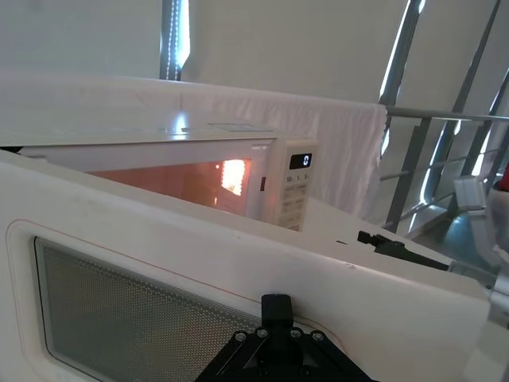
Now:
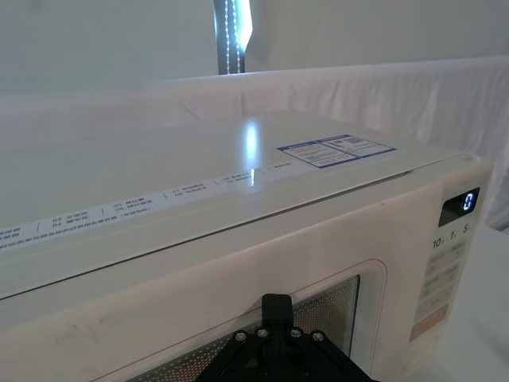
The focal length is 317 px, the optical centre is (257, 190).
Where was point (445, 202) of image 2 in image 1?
[292, 155]
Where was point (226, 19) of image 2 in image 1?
[169, 41]
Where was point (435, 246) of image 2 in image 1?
[288, 181]
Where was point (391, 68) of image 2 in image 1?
[287, 96]
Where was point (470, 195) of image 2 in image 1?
[307, 156]
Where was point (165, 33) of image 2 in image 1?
[120, 42]
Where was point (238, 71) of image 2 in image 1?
[175, 80]
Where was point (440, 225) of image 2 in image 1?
[290, 168]
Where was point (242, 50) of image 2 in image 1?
[180, 66]
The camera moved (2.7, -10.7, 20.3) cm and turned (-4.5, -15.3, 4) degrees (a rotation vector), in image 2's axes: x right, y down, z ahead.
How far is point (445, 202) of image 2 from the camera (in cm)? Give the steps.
Match in image 1: (292, 155)
Lens distortion: small
With the camera's turn undone = (292, 155) rotated by (4.5, 15.3, -4) degrees = (380, 120)
Parallax in y = 120 - 202 = -82 px
Pixels from centre = 120 - 190 = -70 px
Depth = (focal length * move down - pixels from centre * move ahead) / parallax = (317 * (-10.7) - (-70) * 20.3) / (-82) = (-3391.9 - (-1421)) / (-82) = -1970.9 / (-82) = 24.0 cm
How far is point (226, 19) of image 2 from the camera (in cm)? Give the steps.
Match in image 1: (169, 41)
Lens distortion: small
With the camera's turn undone = (169, 41) rotated by (4.5, 15.3, -4) degrees = (243, 20)
Parallax in x = 243 - 226 = 17 px
Pixels from centre = 243 - 257 = -14 px
Depth = (focal length * move right - pixels from centre * move ahead) / parallax = (317 * 2.7 - (-14) * 20.3) / 17 = (855.9 - (-284.2)) / 17 = 1140.1 / 17 = 67.1 cm
